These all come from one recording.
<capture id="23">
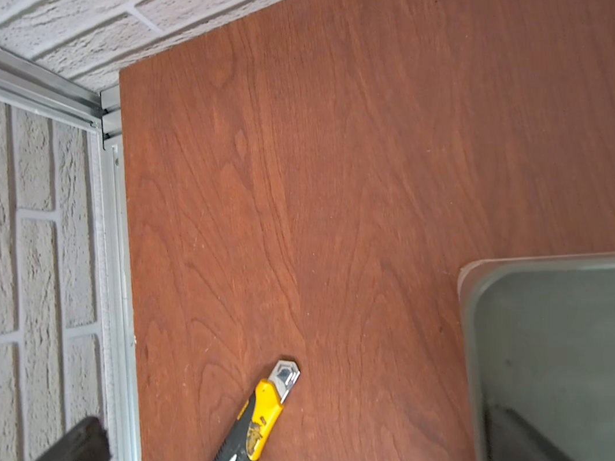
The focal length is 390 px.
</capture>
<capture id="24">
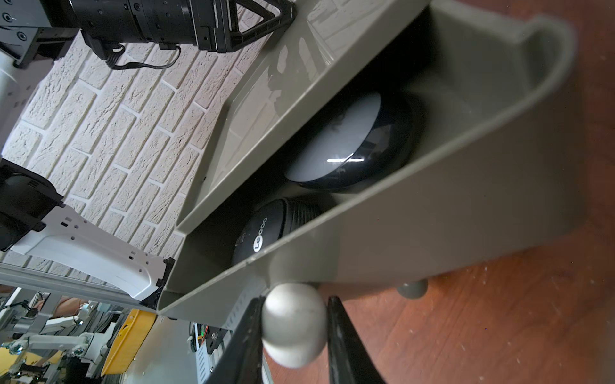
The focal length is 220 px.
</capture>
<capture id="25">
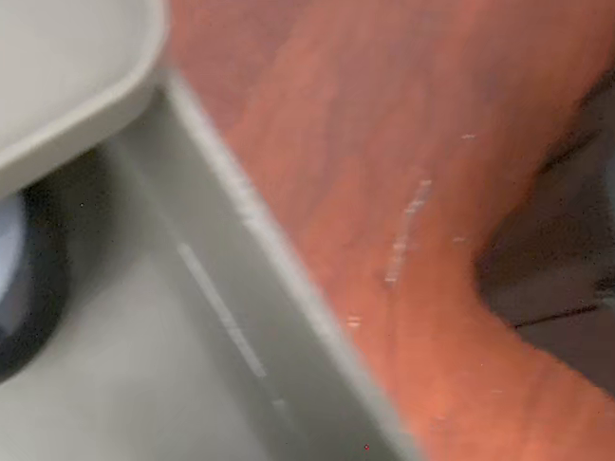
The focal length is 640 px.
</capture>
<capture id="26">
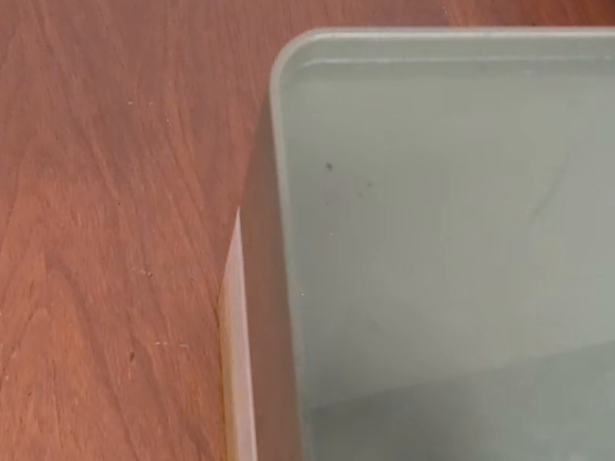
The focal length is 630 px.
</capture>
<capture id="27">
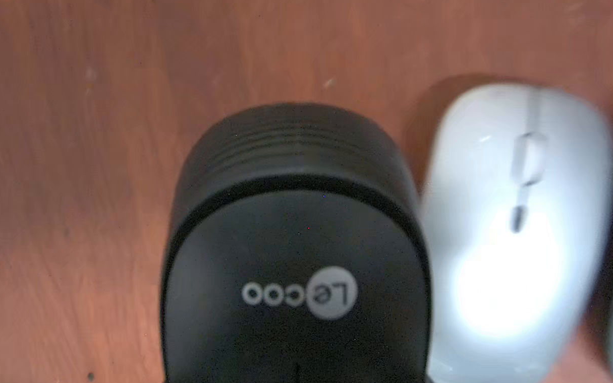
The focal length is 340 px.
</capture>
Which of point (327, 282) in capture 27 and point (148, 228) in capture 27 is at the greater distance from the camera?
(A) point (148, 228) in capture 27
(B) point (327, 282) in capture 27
A
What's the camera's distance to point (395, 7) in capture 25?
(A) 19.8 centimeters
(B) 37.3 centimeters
B
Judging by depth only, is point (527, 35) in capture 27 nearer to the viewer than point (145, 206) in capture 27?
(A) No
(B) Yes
B
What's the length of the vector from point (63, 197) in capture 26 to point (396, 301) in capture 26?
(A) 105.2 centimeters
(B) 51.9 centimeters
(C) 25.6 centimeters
C
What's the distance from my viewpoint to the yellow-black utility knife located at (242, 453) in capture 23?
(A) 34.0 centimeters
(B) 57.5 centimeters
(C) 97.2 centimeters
A
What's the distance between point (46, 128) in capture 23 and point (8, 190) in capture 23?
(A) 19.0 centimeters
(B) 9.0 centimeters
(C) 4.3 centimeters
B
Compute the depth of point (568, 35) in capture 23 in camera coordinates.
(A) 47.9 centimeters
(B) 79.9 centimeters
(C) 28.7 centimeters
C
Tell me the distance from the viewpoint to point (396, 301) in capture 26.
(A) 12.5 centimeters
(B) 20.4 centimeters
A
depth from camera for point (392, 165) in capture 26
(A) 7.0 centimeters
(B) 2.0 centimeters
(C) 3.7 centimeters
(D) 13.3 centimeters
D
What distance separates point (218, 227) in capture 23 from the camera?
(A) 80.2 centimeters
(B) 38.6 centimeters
B
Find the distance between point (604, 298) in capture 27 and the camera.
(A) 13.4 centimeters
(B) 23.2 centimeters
A
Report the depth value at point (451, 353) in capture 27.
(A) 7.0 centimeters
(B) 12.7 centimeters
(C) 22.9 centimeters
B
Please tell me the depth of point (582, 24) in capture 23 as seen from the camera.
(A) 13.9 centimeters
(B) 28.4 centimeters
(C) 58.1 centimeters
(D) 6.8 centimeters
B
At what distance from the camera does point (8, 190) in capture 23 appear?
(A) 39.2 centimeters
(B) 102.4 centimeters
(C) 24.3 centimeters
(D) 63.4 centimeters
A
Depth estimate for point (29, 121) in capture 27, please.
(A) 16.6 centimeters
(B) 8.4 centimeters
A
